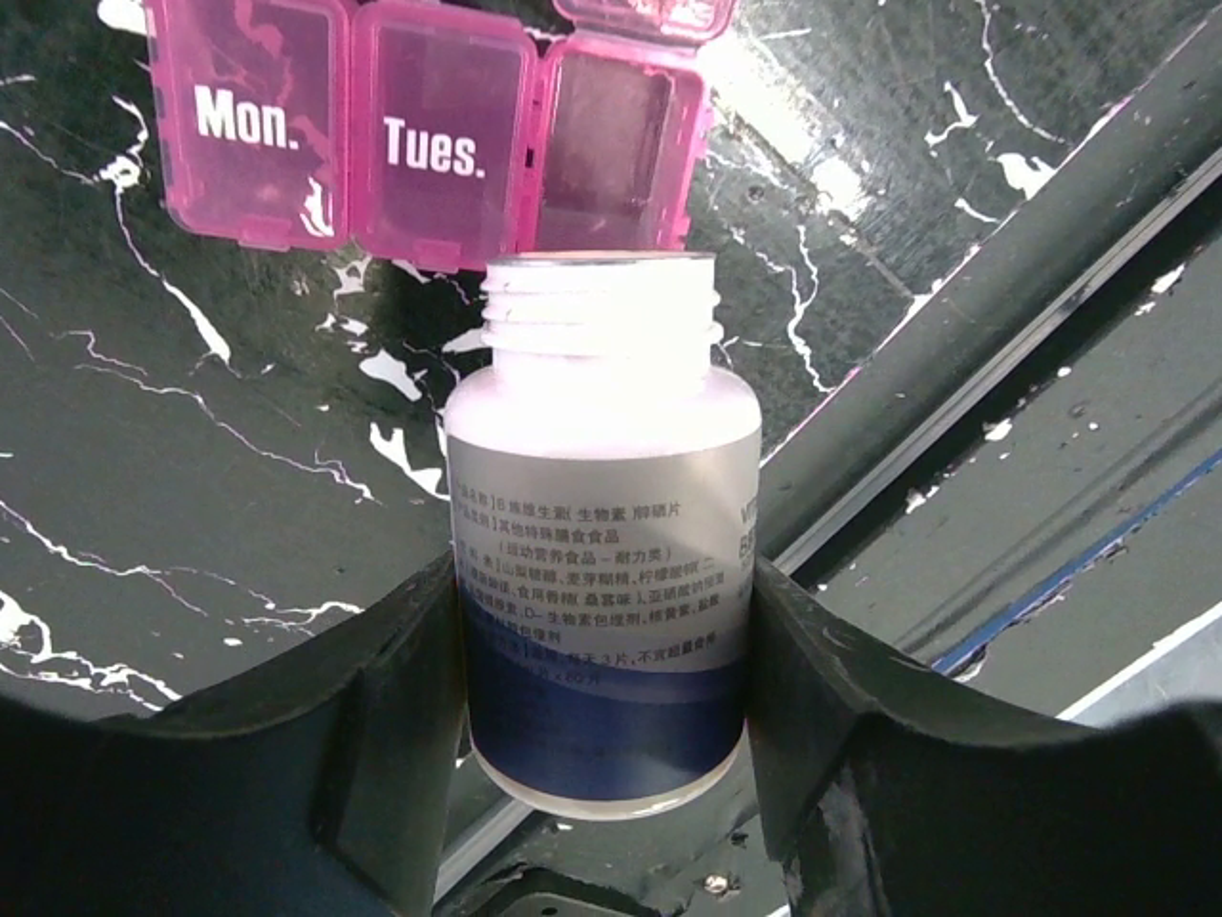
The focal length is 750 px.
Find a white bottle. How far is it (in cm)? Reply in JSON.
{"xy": [604, 449], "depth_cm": 9.8}
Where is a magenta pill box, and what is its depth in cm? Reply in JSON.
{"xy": [409, 128], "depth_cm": 11.7}
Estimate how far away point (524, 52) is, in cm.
11.5
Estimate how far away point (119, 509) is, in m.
0.172
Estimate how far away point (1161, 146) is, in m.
0.172
